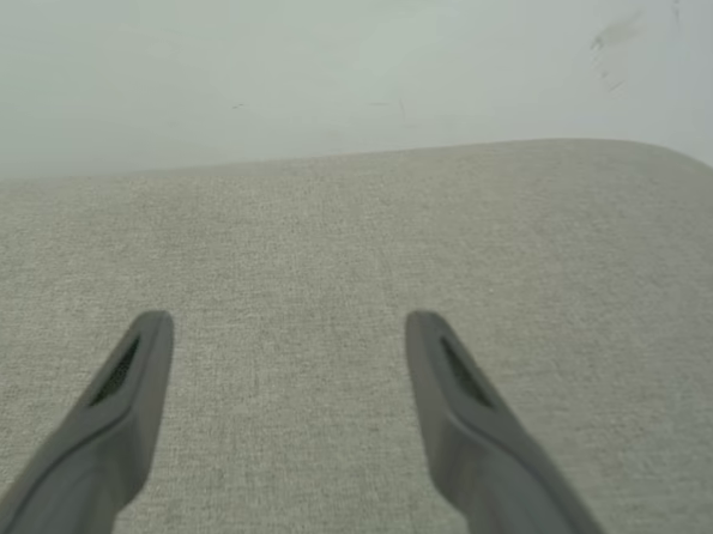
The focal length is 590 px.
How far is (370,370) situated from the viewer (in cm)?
25.7

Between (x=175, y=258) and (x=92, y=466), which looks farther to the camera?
(x=175, y=258)

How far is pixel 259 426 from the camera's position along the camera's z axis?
0.752 feet

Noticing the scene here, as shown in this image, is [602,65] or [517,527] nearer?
[517,527]

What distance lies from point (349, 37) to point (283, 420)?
444 millimetres

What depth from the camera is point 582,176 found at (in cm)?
41.9

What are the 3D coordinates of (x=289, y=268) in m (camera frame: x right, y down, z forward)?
(-0.036, 0.001, 0.315)

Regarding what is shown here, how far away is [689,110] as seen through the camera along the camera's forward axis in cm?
67.7

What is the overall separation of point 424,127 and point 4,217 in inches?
16.72

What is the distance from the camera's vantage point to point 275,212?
0.366 meters

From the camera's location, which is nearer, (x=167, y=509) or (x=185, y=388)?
(x=167, y=509)

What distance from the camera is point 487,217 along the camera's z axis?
0.365 meters

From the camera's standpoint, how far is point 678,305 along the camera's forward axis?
30.7 centimetres

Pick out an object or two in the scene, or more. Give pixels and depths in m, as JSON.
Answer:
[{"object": "pale wall", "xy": [114, 13], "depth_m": 0.526}]

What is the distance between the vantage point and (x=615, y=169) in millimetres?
432

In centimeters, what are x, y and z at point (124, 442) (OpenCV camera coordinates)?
(-3.3, 2.5, 7.8)

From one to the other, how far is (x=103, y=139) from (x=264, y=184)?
28.2cm

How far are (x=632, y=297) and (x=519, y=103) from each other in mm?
382
